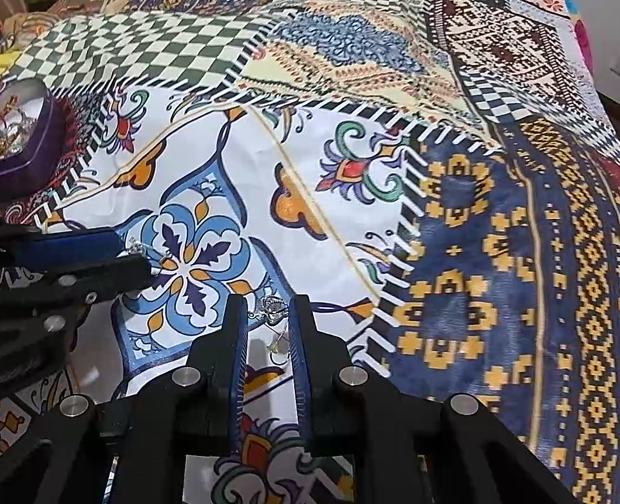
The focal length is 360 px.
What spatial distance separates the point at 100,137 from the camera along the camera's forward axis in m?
0.201

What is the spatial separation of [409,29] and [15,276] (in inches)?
16.30

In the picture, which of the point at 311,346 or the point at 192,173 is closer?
the point at 311,346

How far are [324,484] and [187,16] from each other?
0.336 meters

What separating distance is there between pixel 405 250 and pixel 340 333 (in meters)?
0.050

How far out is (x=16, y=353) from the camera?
0.074 meters

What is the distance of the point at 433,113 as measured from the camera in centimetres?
19.1

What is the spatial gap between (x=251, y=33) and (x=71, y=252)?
19.4cm

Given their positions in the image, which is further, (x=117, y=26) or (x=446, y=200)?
(x=117, y=26)

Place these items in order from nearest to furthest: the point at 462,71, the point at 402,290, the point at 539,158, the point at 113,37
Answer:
the point at 402,290, the point at 539,158, the point at 113,37, the point at 462,71

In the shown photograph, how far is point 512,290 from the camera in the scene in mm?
129

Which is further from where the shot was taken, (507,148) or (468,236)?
(507,148)

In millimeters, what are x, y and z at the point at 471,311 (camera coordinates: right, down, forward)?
(65, 24, 133)

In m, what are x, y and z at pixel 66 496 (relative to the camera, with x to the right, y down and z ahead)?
(-0.040, 0.045, 0.041)

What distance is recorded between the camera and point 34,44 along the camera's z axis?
0.763 feet

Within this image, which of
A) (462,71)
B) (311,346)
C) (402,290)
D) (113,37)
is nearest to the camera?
(311,346)

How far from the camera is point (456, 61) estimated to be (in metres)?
0.349

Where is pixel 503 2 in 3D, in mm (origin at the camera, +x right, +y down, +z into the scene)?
(335, -386, 422)

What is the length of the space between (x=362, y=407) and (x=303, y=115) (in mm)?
152

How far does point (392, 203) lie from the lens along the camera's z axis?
0.568ft

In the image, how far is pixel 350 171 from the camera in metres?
0.179

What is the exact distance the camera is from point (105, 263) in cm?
13.9

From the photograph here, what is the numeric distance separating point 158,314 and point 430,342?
12.2 centimetres
